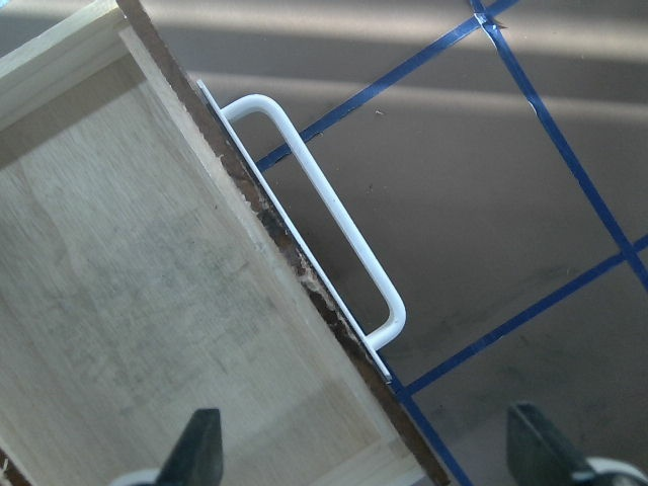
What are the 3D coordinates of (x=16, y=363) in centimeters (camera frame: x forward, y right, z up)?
(29.8, -19.7, -7.6)

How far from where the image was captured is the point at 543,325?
419mm

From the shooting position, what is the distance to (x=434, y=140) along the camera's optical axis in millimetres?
404

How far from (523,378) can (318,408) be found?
21.5 cm

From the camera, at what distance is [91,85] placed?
289mm

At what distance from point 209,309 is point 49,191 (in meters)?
0.123

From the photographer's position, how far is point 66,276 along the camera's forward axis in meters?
0.296

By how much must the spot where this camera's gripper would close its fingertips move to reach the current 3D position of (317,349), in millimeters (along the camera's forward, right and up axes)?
(152, -18, -12)

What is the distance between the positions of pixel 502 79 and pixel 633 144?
126 mm

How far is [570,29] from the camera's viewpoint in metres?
0.393

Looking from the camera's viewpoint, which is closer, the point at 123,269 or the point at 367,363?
the point at 367,363

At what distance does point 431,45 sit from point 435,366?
280 millimetres

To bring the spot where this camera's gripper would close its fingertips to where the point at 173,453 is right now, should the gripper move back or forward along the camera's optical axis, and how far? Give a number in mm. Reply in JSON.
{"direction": "back", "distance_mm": 42}

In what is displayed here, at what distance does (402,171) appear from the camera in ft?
1.335

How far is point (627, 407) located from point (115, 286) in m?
0.445

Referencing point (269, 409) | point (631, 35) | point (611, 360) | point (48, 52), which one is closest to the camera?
point (48, 52)

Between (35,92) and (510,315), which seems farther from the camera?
(510,315)

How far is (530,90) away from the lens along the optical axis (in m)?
0.398

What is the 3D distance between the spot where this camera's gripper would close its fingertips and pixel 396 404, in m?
0.097

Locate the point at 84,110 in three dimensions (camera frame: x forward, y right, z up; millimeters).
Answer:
(291, -149, 83)

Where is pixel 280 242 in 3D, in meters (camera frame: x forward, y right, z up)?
(0.251, -0.024, 0.001)

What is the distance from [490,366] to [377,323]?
11.0 centimetres

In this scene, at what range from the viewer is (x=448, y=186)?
0.408m

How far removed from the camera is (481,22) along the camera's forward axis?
1.290ft

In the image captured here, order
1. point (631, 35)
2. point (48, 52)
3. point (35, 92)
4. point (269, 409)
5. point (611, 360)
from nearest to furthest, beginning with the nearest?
point (48, 52) < point (35, 92) < point (269, 409) < point (631, 35) < point (611, 360)

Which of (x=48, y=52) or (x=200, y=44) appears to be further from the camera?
(x=200, y=44)

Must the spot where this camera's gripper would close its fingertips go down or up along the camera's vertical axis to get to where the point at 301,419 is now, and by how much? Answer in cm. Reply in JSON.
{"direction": "down", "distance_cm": 5.9}
